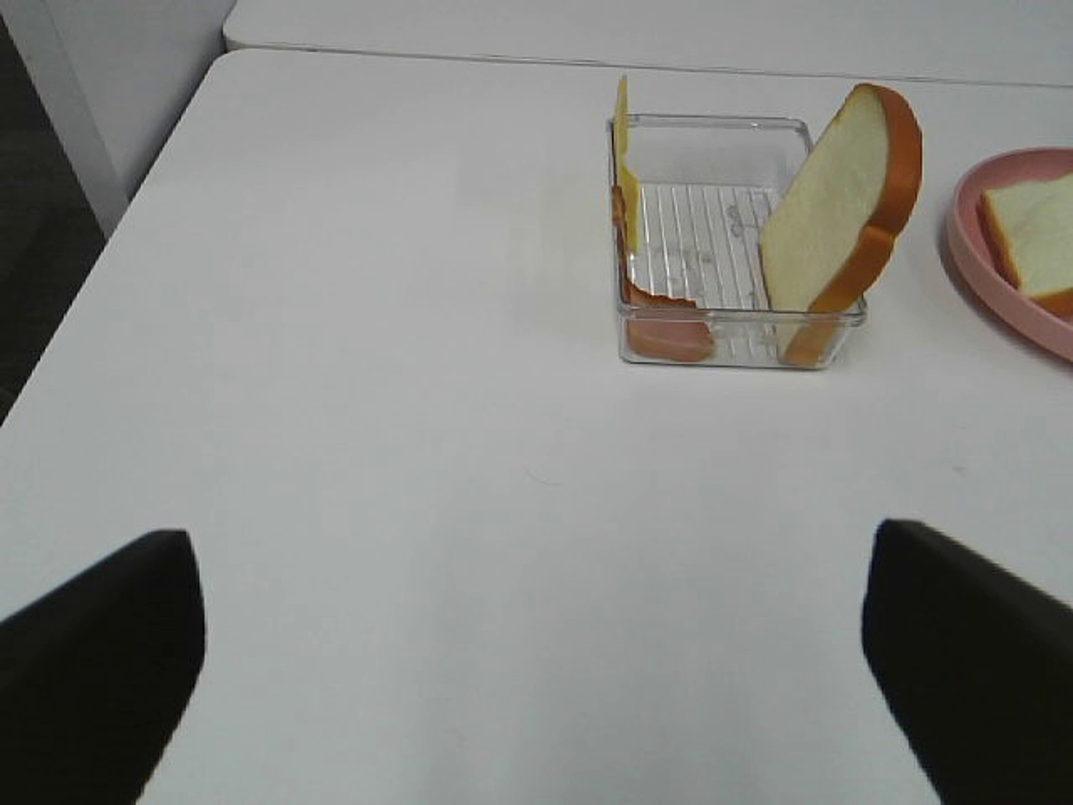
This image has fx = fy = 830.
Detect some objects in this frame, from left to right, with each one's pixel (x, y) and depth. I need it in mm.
- yellow cheese slice: [631, 192], 511 mm
- clear plastic basket: [691, 289], 521 mm
- bread slice: [835, 228], 440 mm
- pink plate: [969, 250], 518 mm
- bread slice: [1030, 223], 535 mm

